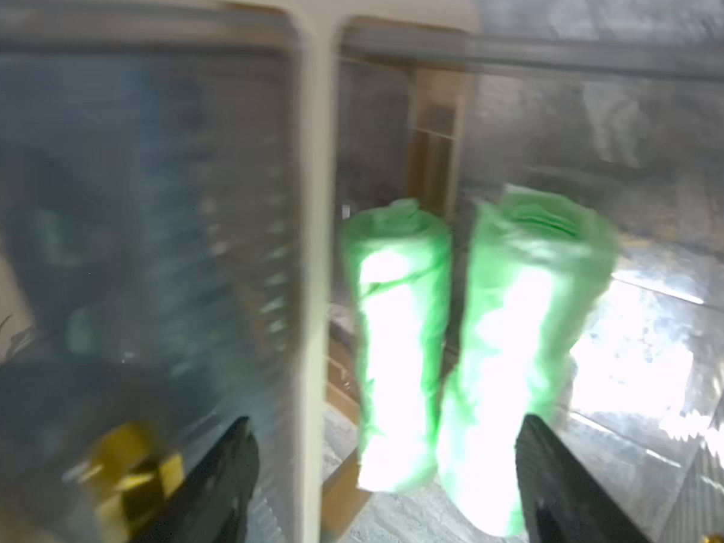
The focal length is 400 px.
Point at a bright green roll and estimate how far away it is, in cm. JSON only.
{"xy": [393, 240], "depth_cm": 13.0}
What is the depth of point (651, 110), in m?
0.119
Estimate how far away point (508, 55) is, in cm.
14.0
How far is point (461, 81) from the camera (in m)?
0.151
